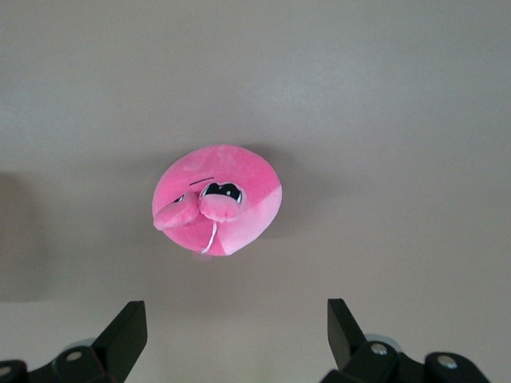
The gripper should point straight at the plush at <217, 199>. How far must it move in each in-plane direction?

left 33 mm and up 30 mm

